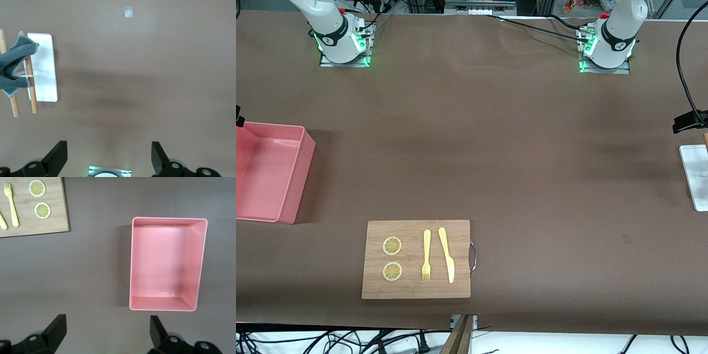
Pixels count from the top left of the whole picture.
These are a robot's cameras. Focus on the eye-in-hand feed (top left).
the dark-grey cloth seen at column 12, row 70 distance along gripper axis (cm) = 21.4
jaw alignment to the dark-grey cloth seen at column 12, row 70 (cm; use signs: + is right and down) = -26.8, -9.6
